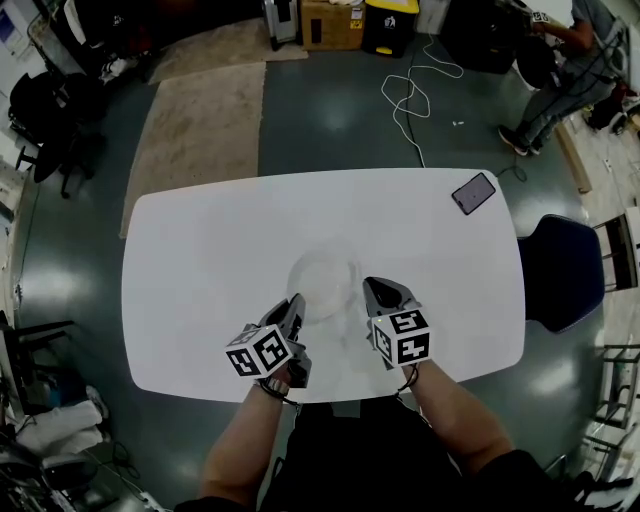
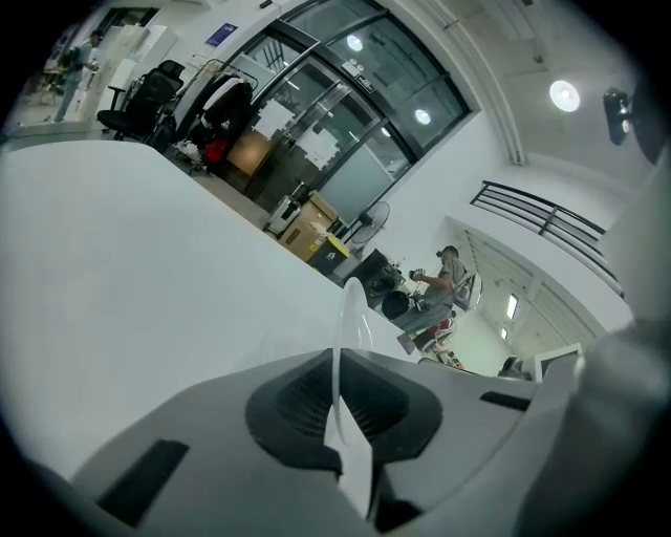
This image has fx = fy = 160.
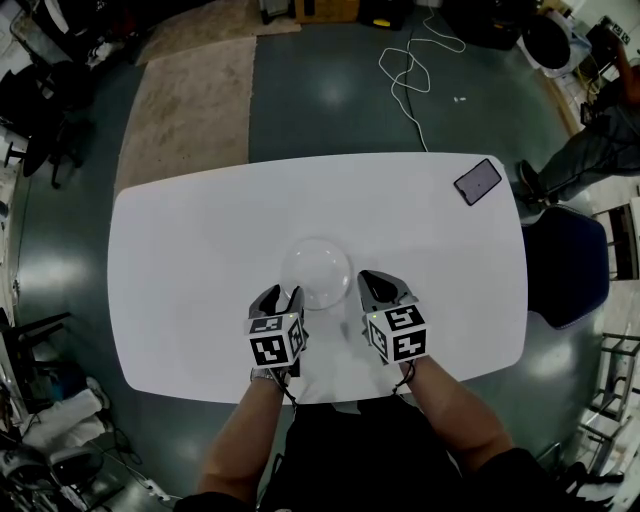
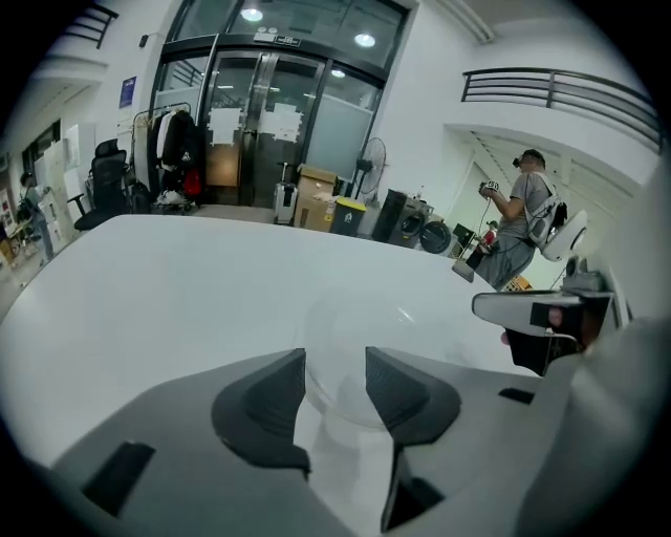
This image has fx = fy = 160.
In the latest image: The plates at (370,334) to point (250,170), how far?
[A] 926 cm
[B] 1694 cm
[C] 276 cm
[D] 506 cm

[C]

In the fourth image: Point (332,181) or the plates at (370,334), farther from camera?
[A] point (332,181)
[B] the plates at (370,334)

[A]

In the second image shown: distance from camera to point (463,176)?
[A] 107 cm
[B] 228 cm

[B]

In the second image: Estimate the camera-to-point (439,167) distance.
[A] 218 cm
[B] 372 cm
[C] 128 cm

[A]

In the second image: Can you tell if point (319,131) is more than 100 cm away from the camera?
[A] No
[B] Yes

[B]

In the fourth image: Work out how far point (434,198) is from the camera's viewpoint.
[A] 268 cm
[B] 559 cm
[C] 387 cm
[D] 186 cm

[A]

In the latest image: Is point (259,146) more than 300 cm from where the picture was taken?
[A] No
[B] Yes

[A]

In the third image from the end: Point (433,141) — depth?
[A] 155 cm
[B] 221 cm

[B]

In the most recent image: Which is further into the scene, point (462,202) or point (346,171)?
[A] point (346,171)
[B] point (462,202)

[B]

